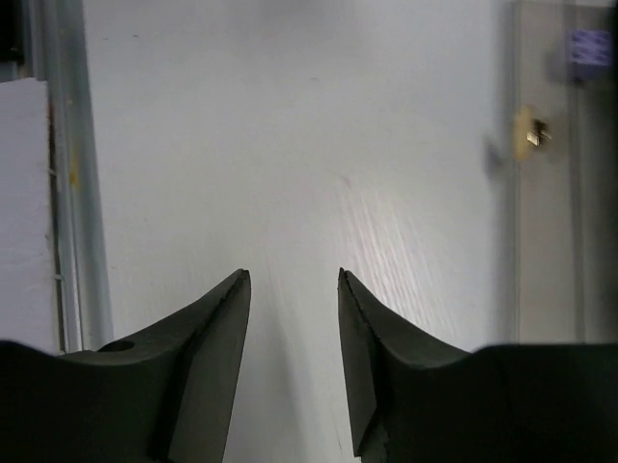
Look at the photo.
**Question:** Can you see if the lavender plastic brick is left of the fingertips?
**Answer:** nope

**Question:** Question for the scene: gripper goes 10 cm ahead in its facing direction — is the lavender plastic brick still beyond it?
**Answer:** yep

